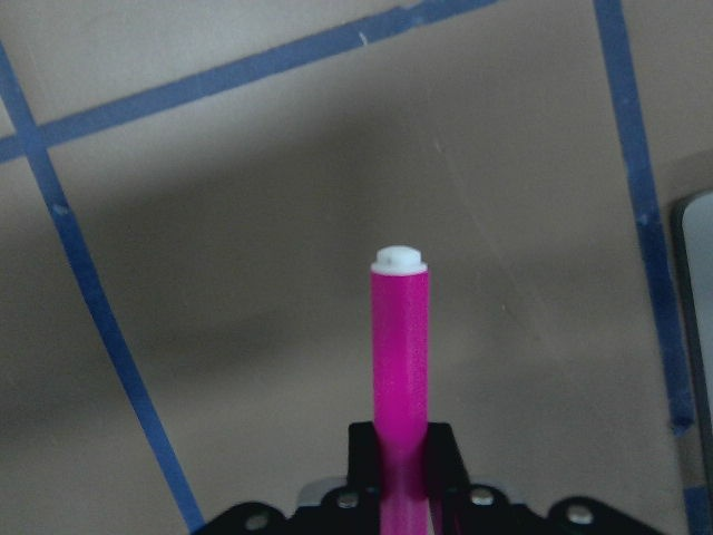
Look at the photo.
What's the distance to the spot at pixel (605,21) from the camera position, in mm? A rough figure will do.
196
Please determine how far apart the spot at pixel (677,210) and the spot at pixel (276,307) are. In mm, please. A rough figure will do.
173
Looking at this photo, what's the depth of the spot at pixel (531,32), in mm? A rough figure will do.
199
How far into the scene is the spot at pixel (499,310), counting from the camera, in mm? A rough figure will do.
226
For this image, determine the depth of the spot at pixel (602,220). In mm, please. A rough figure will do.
214
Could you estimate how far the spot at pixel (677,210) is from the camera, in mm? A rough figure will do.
209
